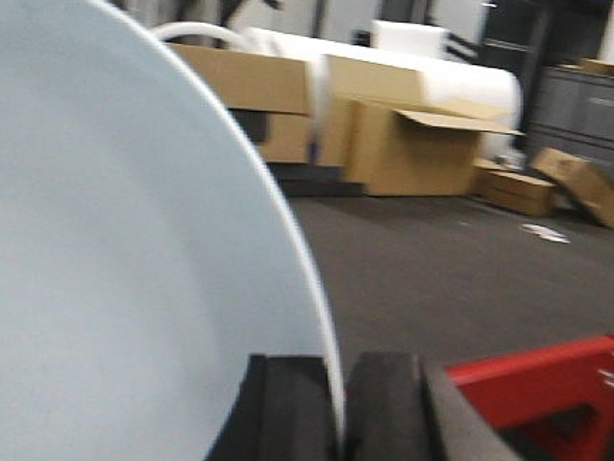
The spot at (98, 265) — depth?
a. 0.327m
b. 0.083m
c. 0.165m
c.
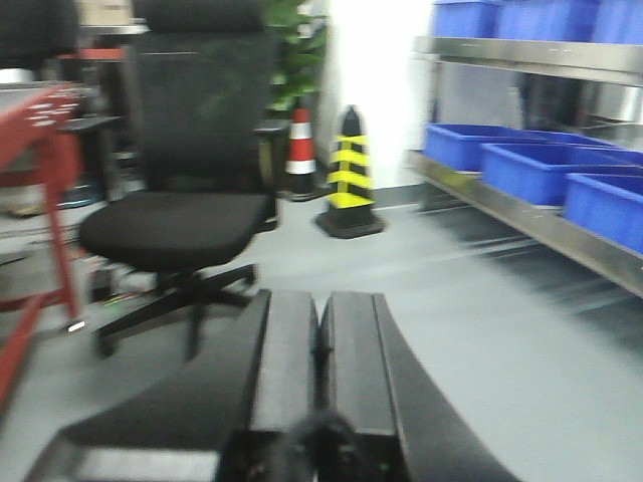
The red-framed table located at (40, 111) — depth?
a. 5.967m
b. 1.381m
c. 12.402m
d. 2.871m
b.
